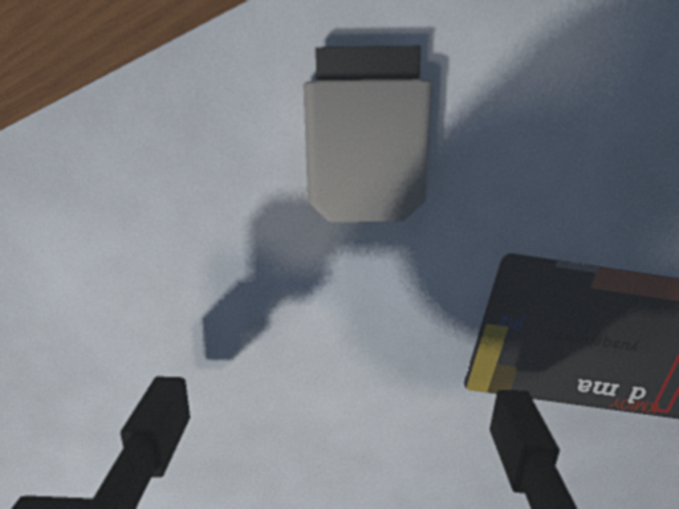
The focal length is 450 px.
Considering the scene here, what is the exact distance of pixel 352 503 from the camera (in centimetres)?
18.5

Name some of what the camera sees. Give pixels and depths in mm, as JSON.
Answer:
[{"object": "card", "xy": [580, 336], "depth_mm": 154}, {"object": "plug", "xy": [368, 133], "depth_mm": 122}]

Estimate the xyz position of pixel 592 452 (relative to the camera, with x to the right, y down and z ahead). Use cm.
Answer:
(9.8, 7.7, 17.3)

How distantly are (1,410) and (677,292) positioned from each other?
0.805 ft

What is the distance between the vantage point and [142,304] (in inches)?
6.03

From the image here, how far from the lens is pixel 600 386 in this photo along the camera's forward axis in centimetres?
16.1

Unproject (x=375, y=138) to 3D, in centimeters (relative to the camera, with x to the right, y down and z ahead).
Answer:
(1.0, -3.2, 12.2)

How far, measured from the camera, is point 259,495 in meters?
0.184

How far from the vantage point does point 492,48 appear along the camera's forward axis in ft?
0.403

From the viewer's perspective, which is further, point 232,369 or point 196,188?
point 232,369

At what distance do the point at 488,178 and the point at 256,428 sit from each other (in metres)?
0.124

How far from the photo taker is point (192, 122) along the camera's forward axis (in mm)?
131

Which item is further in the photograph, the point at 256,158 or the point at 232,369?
the point at 232,369

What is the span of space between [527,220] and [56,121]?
5.72 inches

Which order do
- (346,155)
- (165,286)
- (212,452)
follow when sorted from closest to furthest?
(346,155), (165,286), (212,452)

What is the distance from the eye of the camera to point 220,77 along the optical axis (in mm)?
127

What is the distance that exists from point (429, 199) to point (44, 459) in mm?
181

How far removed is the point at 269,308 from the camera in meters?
0.153
